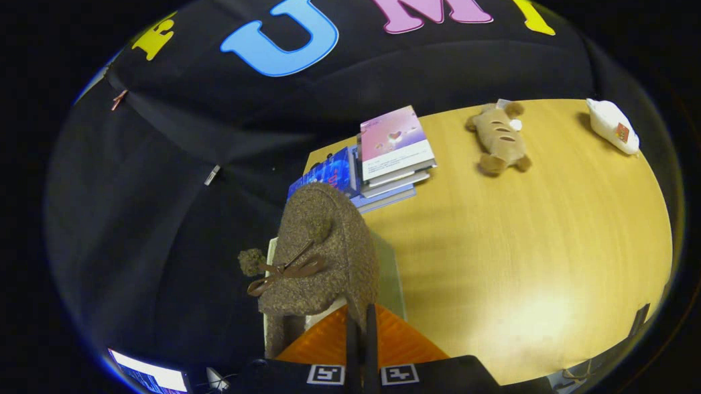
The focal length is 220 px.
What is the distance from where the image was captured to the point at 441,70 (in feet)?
1.702

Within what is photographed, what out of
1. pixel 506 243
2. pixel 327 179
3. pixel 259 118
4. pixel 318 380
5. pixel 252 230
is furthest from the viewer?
pixel 252 230

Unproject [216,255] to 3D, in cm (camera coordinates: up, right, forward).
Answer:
(-27.7, -60.2, 81.8)

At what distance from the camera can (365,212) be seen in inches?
20.99

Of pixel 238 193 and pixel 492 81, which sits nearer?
pixel 492 81

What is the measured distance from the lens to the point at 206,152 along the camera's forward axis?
874 millimetres

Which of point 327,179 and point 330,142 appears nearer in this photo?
point 327,179

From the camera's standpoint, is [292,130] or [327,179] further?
[292,130]

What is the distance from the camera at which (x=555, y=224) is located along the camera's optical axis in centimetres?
27.1

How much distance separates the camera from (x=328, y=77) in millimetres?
599

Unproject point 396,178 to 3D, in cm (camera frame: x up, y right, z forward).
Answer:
(4.5, 9.5, 45.2)

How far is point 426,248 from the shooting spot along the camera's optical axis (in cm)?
40.0

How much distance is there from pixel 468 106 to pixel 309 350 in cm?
81.4

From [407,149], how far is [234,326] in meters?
1.034

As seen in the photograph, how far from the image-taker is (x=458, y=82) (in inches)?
21.51

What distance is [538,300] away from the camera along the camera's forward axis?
0.221 metres

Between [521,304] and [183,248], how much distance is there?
3.639 ft

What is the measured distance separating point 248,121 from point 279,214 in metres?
0.573

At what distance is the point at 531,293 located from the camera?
0.776 ft

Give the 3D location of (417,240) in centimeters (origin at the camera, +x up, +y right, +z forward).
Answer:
(-10.0, 13.6, 42.1)

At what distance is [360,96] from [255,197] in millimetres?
754

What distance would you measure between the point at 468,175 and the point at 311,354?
48.6 cm

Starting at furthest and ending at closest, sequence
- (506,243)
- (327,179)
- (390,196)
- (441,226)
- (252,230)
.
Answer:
1. (252,230)
2. (327,179)
3. (390,196)
4. (441,226)
5. (506,243)
